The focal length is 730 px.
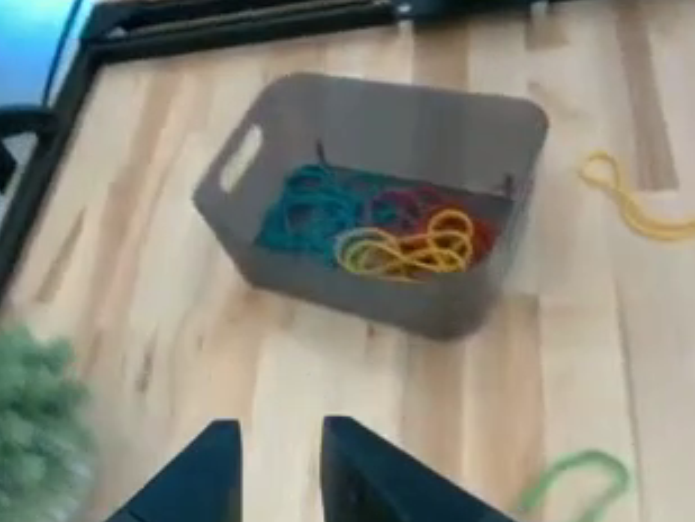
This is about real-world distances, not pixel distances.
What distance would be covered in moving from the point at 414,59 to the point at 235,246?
26.5cm

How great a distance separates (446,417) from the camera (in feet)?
1.433

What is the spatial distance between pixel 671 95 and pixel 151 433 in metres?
0.434

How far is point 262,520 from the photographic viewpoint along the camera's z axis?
0.410 m

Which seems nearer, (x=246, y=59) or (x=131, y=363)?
(x=131, y=363)

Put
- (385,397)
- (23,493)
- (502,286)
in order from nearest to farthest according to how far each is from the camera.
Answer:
(23,493)
(385,397)
(502,286)

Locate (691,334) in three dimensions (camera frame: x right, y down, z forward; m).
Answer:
(0.192, 0.043, 0.450)

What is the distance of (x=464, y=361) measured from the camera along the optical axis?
459mm

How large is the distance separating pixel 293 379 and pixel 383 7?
1.195ft

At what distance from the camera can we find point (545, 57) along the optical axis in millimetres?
621

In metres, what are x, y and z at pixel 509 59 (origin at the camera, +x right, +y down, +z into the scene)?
(0.125, -0.159, 0.627)

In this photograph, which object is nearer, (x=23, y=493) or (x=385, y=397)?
(x=23, y=493)

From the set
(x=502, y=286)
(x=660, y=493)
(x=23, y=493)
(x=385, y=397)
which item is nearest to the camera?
(x=23, y=493)

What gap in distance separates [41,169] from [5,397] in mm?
329

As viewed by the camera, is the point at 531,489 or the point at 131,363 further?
the point at 131,363

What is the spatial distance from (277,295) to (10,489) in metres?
0.227

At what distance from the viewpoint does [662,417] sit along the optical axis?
42.0 centimetres

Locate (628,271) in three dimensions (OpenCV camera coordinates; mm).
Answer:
(170, 8, 484)

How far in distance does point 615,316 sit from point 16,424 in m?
0.349

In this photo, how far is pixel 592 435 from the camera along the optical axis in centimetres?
41.8

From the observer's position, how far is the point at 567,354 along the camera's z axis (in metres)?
0.453

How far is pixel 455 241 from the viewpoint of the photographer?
0.499m

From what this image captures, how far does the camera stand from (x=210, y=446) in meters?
0.090
